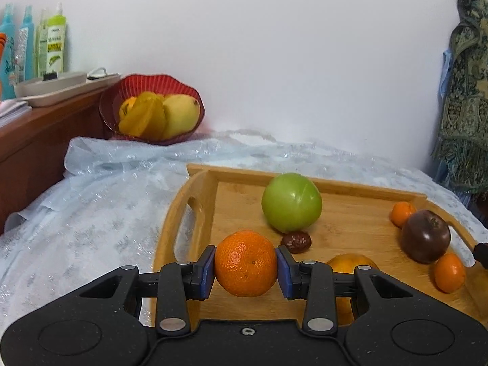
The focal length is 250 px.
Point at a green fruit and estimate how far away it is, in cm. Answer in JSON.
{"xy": [291, 202], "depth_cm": 23.0}
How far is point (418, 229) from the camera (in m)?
0.230
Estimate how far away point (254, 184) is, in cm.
33.2
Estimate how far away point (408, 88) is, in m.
0.582
